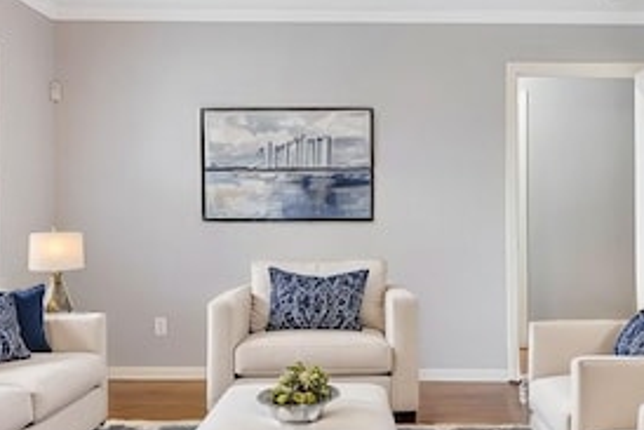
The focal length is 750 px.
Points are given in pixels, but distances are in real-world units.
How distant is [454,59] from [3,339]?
331 centimetres

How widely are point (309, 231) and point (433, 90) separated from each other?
1.28m

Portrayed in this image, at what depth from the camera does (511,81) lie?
16.7ft

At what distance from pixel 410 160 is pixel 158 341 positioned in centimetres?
213

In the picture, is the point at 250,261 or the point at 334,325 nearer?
the point at 334,325

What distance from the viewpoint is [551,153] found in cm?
643

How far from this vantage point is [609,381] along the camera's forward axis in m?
2.66

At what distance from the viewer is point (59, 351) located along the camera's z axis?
3.87m

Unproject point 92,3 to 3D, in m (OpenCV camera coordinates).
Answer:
(-1.52, -1.40, 5.04)

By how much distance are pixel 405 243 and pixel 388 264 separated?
0.18 meters

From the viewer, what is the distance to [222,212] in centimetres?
514

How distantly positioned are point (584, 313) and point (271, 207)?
302 cm

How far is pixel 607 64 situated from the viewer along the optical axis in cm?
513

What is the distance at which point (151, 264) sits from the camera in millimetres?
5178

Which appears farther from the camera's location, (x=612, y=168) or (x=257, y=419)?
(x=612, y=168)

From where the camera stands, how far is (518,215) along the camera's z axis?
5.05m

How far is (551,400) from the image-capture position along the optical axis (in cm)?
314

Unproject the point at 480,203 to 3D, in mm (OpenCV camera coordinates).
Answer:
(1085, -79, 5106)

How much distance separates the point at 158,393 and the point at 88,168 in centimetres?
162

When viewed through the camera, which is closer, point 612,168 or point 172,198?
point 172,198

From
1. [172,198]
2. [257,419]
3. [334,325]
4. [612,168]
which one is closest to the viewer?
[257,419]

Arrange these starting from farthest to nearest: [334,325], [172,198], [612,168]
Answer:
[612,168] → [172,198] → [334,325]

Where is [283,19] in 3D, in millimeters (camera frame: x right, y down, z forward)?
(-260, -1321, 5120)
